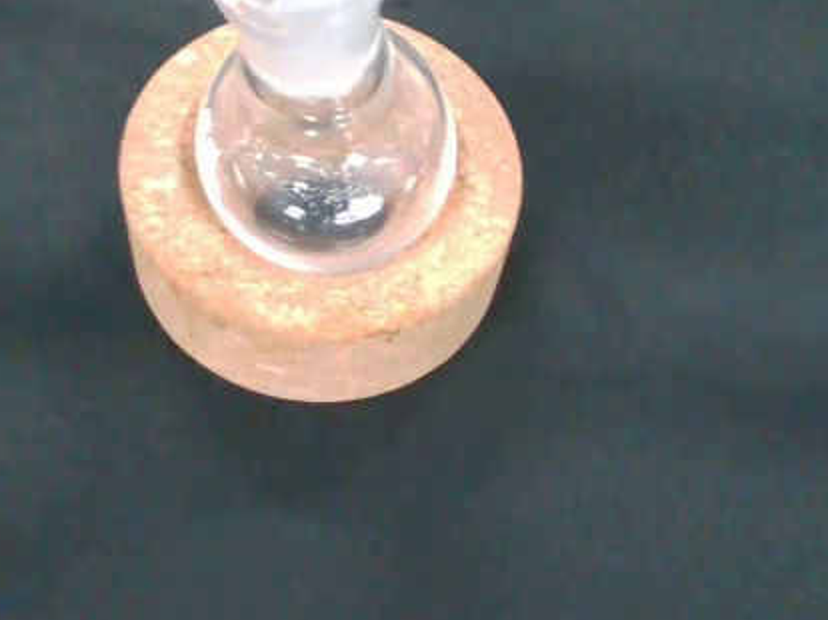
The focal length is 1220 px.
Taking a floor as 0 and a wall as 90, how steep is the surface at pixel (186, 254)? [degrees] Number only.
11
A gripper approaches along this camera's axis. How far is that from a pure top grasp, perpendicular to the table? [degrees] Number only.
30
